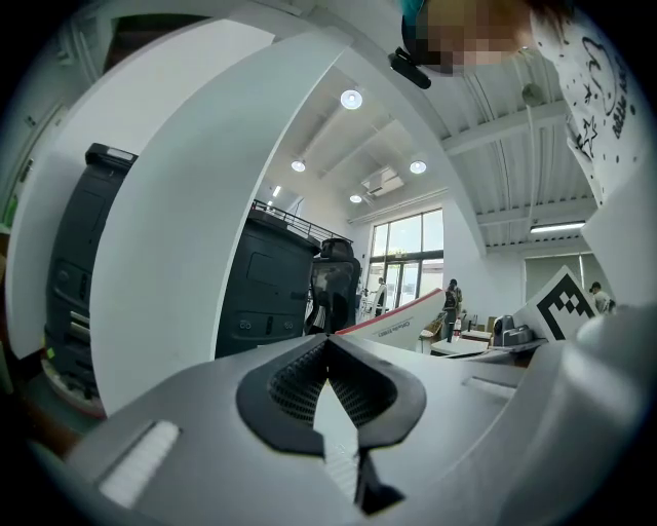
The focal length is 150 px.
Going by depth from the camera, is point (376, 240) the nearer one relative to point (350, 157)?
no
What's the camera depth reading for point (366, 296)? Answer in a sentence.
I'd say 21.2 ft.
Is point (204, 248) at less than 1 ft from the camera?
yes
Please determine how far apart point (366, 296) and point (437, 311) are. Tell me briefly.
Roughly 22.0 ft in a straight line.
